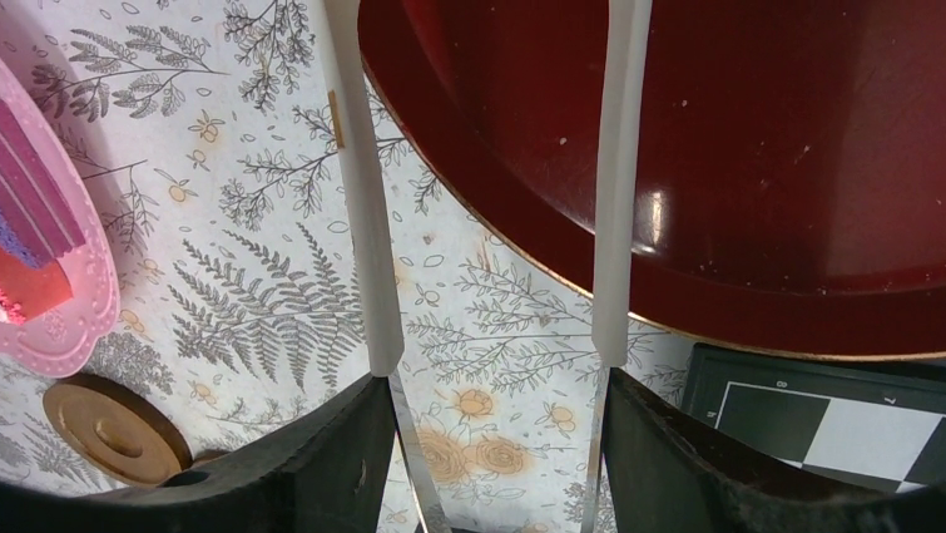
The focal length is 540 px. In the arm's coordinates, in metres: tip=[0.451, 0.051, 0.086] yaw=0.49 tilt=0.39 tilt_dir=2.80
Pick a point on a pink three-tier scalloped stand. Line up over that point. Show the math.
Pink three-tier scalloped stand: at (50, 344)
Going straight down, the gripper lands at: (538, 278)
Offset right in the image: about -0.304 m
Offset up in the image: about -0.101 m
Image right, in the arm's axes = (cos(yaw), sin(yaw)) = (cos(0.49), sin(0.49)) = (0.882, 0.471)
Image up, in the arm's axes = (-sin(yaw), cos(yaw)) = (-0.471, 0.882)
Move = offset right * image right + offset up * image up = -0.304 * (0.882, 0.471) + (-0.101) * (-0.471, 0.882) = (-0.221, -0.232) m
Goal = tip + move = (0.451, 0.051) + (-0.221, -0.232) = (0.230, -0.181) m
Distance to move = sqrt((-0.221)^2 + (-0.232)^2) = 0.320 m
Lined up to begin with (within 0.02 m)? 0.320 >= 0.02, so no
